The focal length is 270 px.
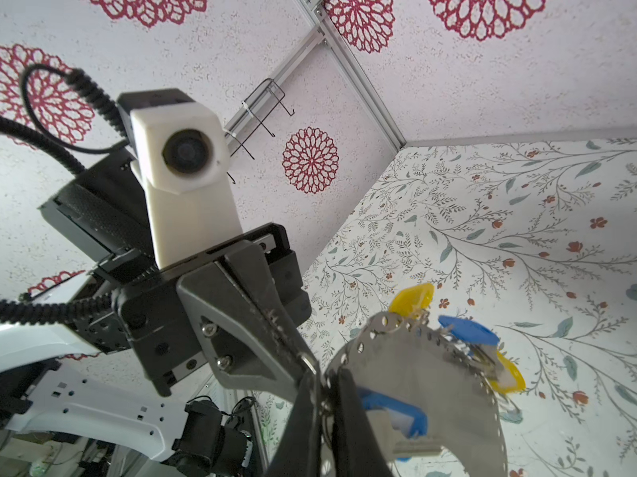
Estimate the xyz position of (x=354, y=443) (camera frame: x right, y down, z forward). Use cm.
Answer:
(0.9, 4.5, 6.3)

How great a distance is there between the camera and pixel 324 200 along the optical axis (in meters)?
0.79

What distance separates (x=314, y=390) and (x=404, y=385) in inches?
2.09

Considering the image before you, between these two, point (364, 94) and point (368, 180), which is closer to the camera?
point (364, 94)

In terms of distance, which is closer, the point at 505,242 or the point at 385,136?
the point at 505,242

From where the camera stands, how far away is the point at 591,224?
12.84 inches

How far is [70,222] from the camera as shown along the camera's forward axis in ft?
0.57

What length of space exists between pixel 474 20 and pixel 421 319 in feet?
1.71

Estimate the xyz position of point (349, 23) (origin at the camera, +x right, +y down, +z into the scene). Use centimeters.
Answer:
(7.4, -47.8, 61.7)

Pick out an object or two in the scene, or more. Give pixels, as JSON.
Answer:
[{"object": "keyring", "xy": [470, 330]}]

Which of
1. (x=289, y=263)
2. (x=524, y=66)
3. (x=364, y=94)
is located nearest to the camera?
(x=289, y=263)

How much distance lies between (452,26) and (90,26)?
670mm

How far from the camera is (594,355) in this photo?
26.2 centimetres

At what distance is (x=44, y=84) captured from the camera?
0.51 m

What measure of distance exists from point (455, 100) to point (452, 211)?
25.0 centimetres

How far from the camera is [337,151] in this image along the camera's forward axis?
77.3cm

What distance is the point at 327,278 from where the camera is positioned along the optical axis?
656mm

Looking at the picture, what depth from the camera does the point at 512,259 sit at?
0.37 meters
